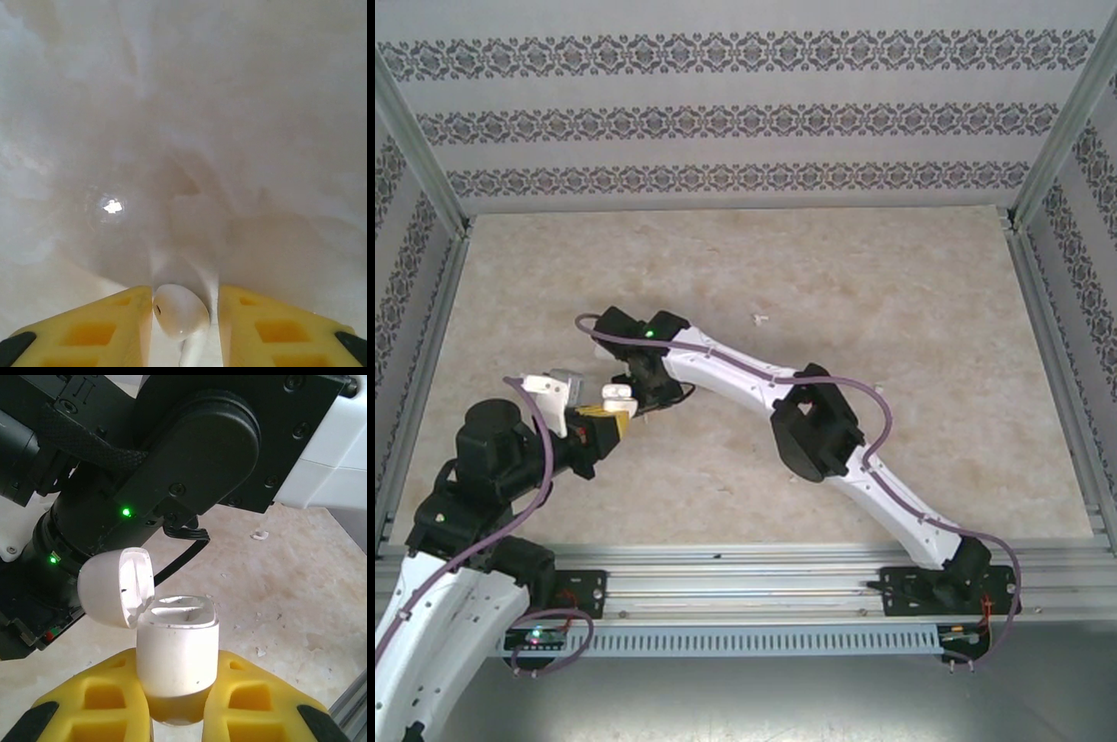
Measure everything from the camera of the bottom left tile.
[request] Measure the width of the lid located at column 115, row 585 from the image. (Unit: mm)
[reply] Approx. 20 mm
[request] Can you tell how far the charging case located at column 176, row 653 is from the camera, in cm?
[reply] Approx. 6.6 cm
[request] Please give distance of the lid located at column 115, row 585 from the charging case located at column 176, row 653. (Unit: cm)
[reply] Approx. 2.0 cm
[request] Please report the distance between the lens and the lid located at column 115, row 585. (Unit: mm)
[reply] Approx. 69 mm
